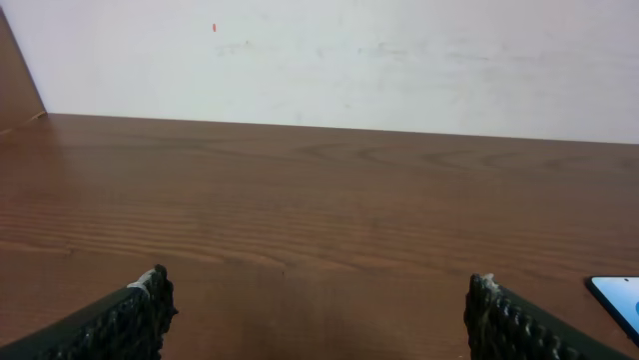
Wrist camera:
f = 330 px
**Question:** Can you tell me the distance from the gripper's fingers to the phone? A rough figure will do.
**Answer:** 34 centimeters

